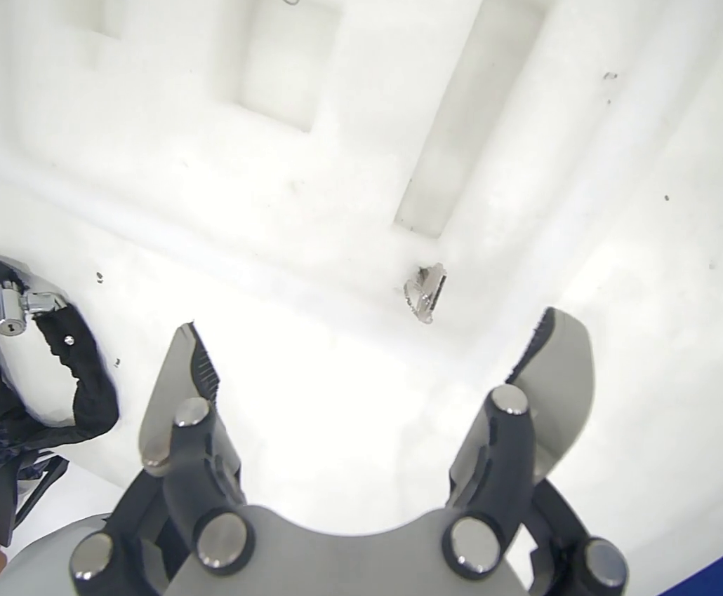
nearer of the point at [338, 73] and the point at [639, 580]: point at [338, 73]
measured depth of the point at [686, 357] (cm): 18.2
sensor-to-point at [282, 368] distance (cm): 24.9
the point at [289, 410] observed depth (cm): 26.5
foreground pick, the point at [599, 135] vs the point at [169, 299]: point at [599, 135]
